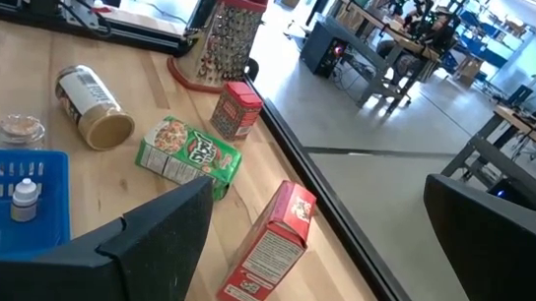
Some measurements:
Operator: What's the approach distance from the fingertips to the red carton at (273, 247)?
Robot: 0.137 m
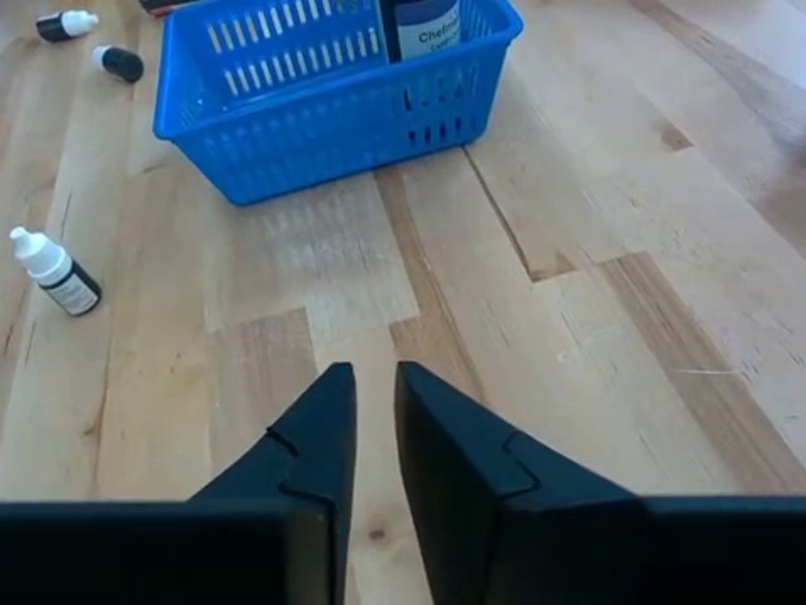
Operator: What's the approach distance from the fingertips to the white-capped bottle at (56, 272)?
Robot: 0.125 m
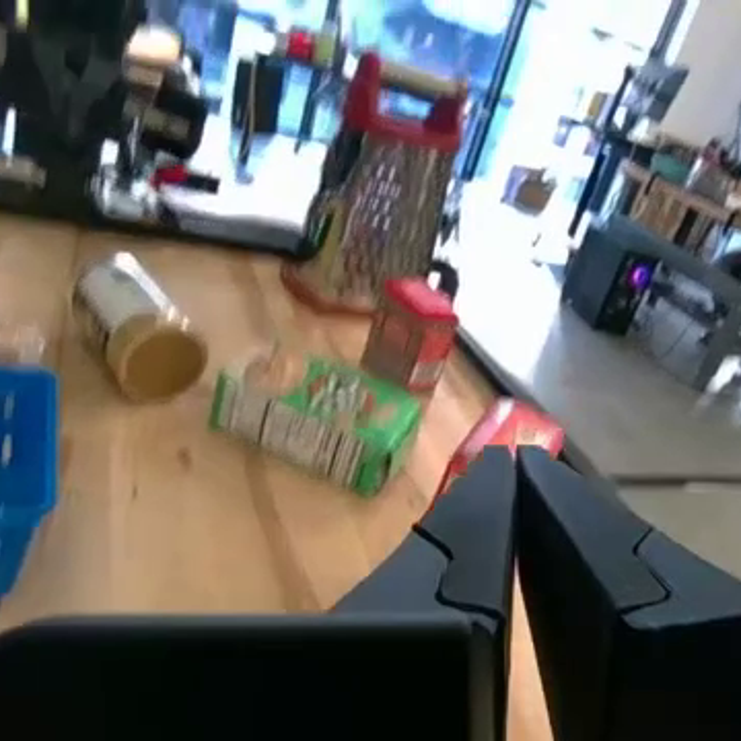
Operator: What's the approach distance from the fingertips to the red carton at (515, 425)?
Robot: 0.183 m
